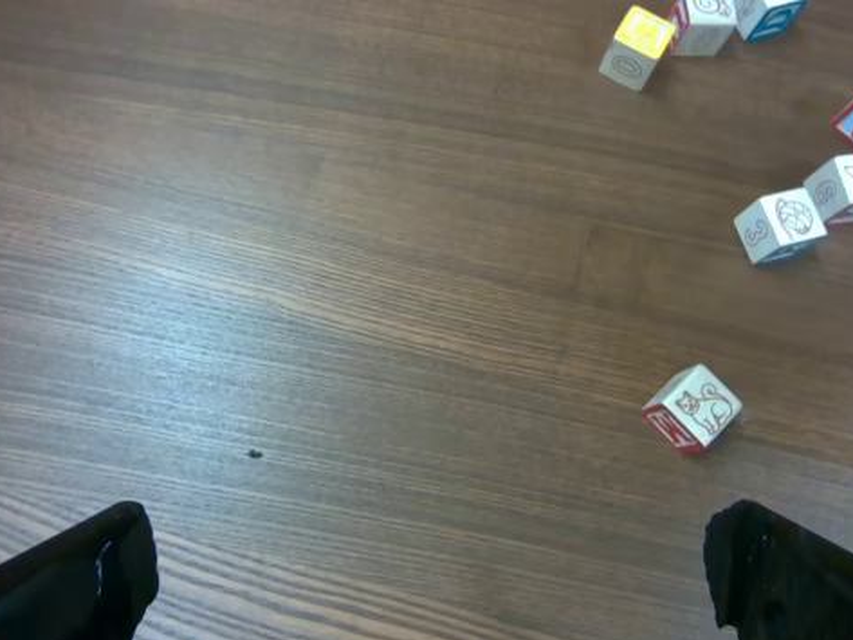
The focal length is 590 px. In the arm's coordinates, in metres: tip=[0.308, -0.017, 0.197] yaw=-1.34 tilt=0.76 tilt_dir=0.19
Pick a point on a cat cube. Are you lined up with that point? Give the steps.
Cat cube: pixel (783, 231)
Going straight down, the gripper lands at: (418, 515)
Offset right in the picture ≈ 0.195 m
Offset up in the picture ≈ 0.148 m
Picture right, in the arm's axes = (cos(yaw), sin(yaw)) = (cos(-1.34), sin(-1.34)) = (0.229, -0.973)
Picture up, in the arm's axes = (-sin(yaw), cos(yaw)) = (0.973, 0.229)
Move = offset right · picture right + offset up · picture up = 0.195 · (0.229, -0.973) + 0.148 · (0.973, 0.229) = (0.189, -0.156) m
New position = tip + move = (0.308, -0.017) + (0.189, -0.156) = (0.497, -0.173) m
Length of the move = √(0.189² + (-0.156)²) = 0.245 m
Lined up (within 0.02 m)? 0.245 ≥ 0.02, so no
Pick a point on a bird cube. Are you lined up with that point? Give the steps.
Bird cube: pixel (689, 411)
Going straight down, the gripper lands at: (418, 515)
Offset right in the picture ≈ 0.131 m
Offset up in the picture ≈ 0.049 m
Picture right, in the arm's axes = (cos(yaw), sin(yaw)) = (cos(-1.34), sin(-1.34)) = (0.229, -0.973)
Picture up, in the arm's axes = (-sin(yaw), cos(yaw)) = (0.973, 0.229)
Move = offset right · picture right + offset up · picture up = 0.131 · (0.229, -0.973) + 0.049 · (0.973, 0.229) = (0.078, -0.116) m
New position = tip + move = (0.308, -0.017) + (0.078, -0.116) = (0.386, -0.133) m
Length of the move = √(0.078² + (-0.116)²) = 0.140 m
Lined up (within 0.02 m)? 0.140 ≥ 0.02, so no
